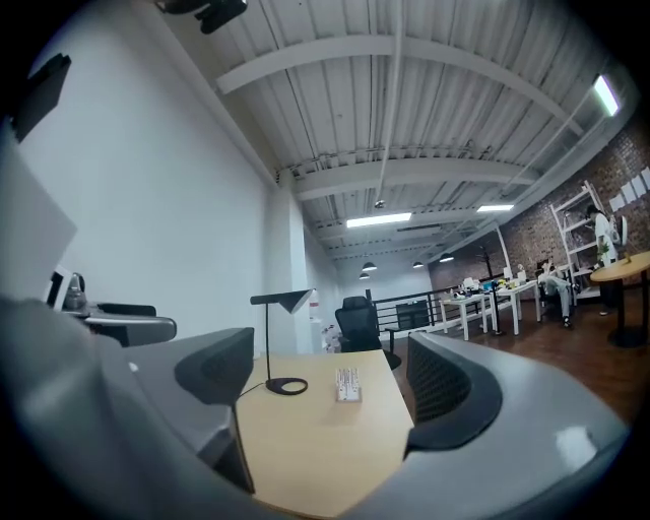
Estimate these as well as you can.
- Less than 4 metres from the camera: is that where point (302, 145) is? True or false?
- True.
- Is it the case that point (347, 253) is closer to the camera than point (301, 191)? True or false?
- False.
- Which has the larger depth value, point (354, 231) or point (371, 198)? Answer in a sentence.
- Point (354, 231) sits farther back.
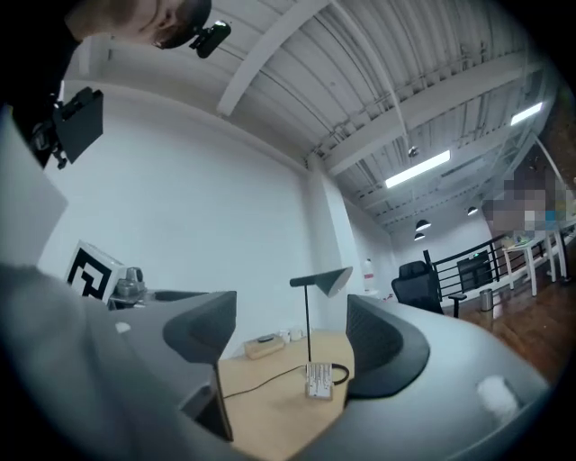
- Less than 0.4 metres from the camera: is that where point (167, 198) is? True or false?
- False.
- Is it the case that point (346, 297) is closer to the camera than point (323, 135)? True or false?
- True.
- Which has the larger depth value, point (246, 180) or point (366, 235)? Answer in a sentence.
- Point (366, 235) sits farther back.
